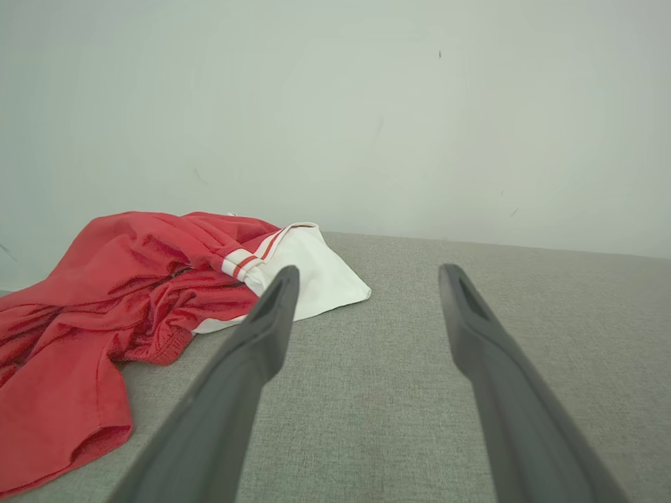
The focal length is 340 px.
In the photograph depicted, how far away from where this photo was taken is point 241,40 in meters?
0.55

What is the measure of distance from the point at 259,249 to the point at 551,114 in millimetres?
534

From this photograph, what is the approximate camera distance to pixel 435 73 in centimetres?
53.5

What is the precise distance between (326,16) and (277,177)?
26.5 centimetres

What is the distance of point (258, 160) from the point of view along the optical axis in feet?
2.04

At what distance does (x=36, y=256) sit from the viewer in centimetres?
75.1

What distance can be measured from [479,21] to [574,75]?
0.587ft

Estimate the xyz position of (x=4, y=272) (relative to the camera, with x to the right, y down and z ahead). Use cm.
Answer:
(-73.8, 4.6, 77.4)

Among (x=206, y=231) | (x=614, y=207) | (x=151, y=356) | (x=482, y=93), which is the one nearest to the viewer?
(x=151, y=356)

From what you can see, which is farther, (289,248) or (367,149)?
(367,149)

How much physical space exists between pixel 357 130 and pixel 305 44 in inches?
5.99

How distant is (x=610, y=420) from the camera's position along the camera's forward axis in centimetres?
21.1

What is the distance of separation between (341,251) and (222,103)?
36.0 centimetres

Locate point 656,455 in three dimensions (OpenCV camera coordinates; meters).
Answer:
(0.212, 0.135, 0.189)

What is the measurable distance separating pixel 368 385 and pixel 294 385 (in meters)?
0.05

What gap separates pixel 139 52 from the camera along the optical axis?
1.863 ft

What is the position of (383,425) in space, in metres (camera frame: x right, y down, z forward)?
(0.031, 0.115, 0.214)

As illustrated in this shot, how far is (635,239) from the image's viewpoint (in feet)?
2.00

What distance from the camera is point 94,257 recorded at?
0.908 ft

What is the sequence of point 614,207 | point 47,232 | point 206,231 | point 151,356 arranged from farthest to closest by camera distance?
1. point 47,232
2. point 614,207
3. point 206,231
4. point 151,356

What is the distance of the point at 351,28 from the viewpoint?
1.716 ft

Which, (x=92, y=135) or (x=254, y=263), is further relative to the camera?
(x=92, y=135)

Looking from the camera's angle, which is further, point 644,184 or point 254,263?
point 644,184
